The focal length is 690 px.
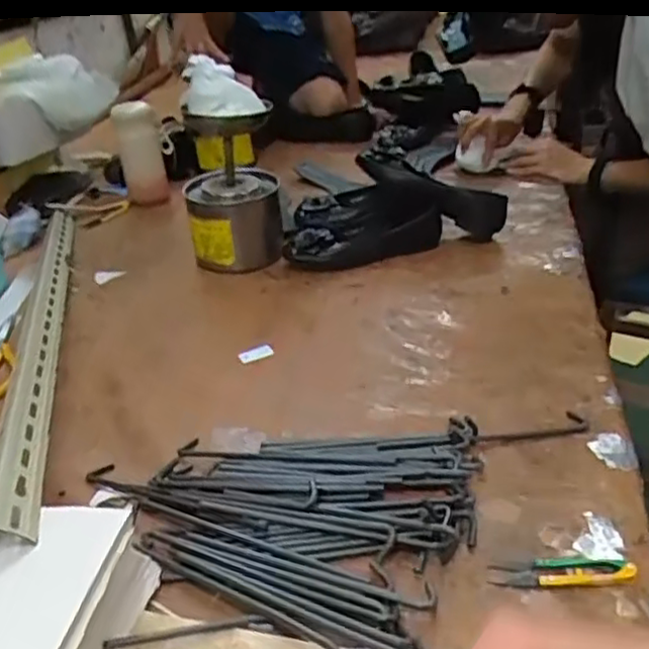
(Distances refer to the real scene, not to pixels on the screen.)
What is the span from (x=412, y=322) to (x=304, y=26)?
101.4 cm

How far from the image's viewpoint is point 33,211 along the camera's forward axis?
114.3 centimetres

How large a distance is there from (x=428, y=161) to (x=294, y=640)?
1.008m

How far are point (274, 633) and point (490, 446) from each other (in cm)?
27.7

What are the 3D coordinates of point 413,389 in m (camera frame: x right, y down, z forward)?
(0.097, 0.071, 0.746)

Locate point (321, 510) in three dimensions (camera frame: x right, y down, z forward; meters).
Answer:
(-0.002, 0.153, 0.566)

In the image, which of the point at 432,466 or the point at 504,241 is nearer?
the point at 432,466

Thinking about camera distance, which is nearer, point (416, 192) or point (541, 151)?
point (416, 192)

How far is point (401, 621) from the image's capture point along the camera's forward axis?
0.481 meters

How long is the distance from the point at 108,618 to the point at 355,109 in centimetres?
127.8

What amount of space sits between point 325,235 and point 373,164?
135mm

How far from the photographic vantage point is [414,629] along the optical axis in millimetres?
477

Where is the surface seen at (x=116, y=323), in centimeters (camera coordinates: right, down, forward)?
(-26.9, -0.1, 88.9)

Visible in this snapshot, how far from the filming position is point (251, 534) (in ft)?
1.826

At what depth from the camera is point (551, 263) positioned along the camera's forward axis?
941 millimetres

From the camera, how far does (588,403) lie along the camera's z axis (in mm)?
687

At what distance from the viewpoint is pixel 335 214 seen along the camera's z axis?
1.077 m

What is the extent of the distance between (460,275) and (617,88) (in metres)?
0.435

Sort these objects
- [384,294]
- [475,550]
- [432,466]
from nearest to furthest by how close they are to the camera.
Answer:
[475,550] < [432,466] < [384,294]

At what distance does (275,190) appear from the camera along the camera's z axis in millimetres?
1015

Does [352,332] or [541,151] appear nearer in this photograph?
[352,332]

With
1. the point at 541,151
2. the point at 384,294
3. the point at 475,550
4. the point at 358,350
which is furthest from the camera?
the point at 541,151

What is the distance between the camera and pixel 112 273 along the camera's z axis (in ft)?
3.210
